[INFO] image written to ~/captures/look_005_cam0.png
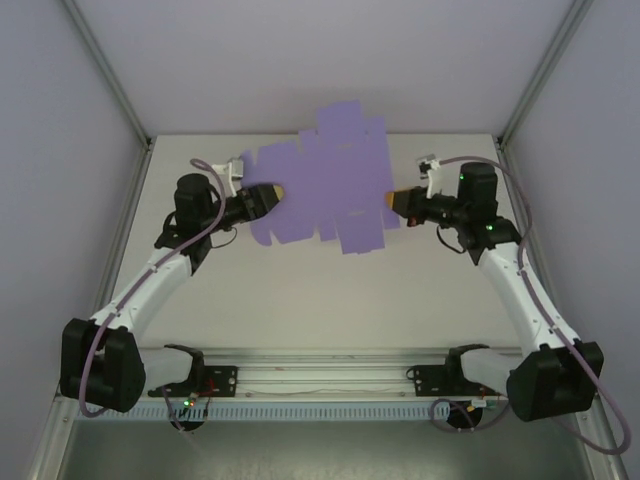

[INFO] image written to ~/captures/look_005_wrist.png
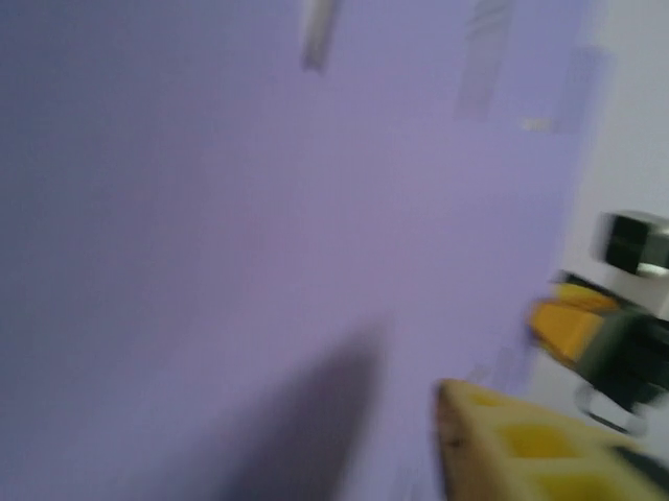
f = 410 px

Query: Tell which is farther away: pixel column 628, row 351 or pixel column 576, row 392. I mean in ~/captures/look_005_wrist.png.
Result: pixel column 576, row 392
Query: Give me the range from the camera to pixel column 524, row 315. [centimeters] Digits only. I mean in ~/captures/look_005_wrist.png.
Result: 26.6
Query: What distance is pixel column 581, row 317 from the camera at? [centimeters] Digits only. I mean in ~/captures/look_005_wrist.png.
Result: 28.4
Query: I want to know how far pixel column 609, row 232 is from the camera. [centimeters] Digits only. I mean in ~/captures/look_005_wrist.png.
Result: 32.6
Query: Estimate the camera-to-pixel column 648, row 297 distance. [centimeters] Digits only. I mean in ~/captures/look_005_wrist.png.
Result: 31.0
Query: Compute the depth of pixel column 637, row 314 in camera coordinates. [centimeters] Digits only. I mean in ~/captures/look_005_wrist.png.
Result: 30.0
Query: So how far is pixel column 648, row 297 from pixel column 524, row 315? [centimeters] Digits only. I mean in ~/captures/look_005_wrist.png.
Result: 12.5
